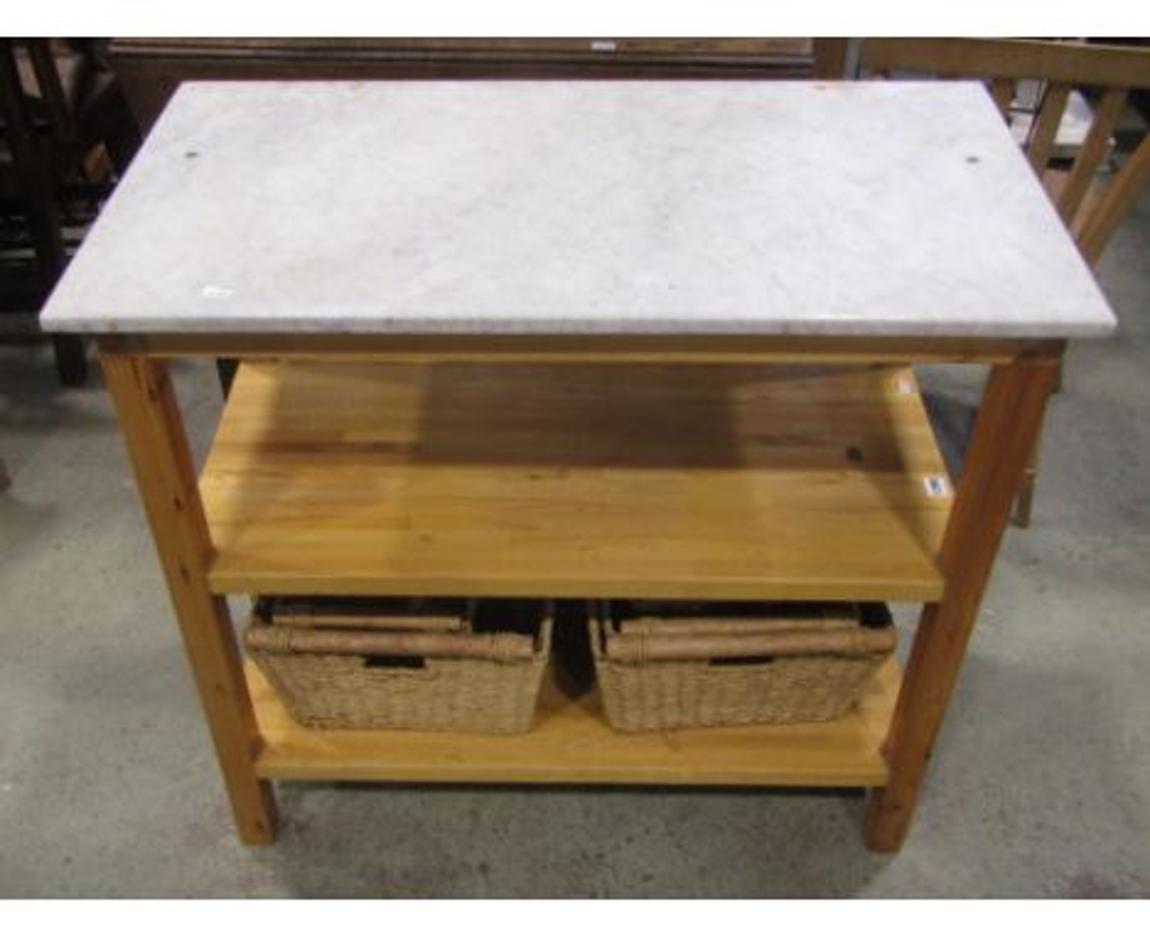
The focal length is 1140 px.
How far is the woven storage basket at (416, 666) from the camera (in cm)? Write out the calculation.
Edges: (244, 646), (551, 654)
Real size ≈ 36.2 cm
Size in the image = √((551 − 244)² + (654 − 646)²) = 307 px
Distance = focal length × real size ÷ size in the image = 1140 × 36.2 ÷ 307 = 134.4 cm
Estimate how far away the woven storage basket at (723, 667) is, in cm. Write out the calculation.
Edges: (589, 650), (893, 650)
Real size ≈ 35.8 cm
Size in the image = 893 − 589 = 304 px
Distance = focal length × real size ÷ size in the image = 1140 × 35.8 ÷ 304 = 134.2 cm
